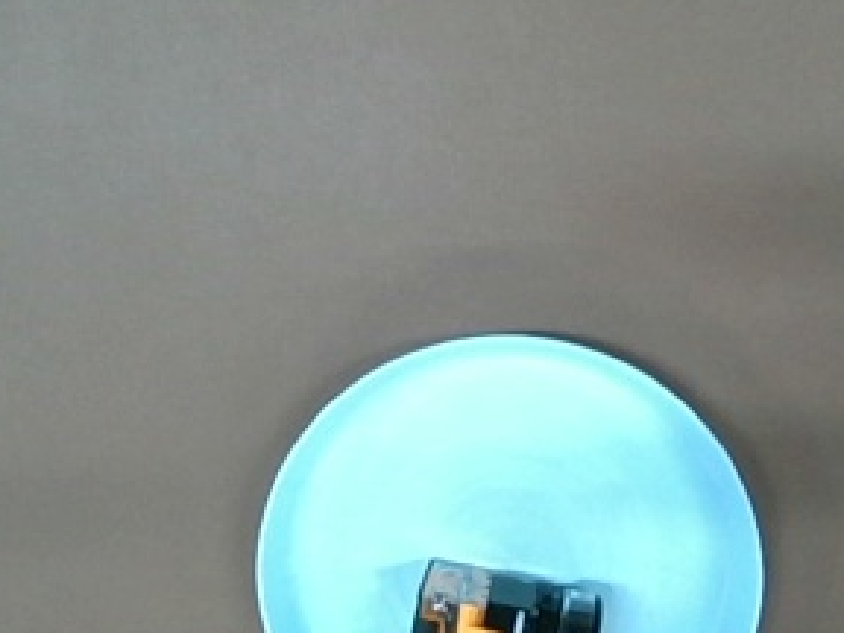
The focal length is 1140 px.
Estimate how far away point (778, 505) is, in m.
0.430
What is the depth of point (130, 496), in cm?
43.1
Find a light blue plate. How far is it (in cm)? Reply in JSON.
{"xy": [540, 458], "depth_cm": 42.2}
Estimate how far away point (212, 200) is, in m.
0.407
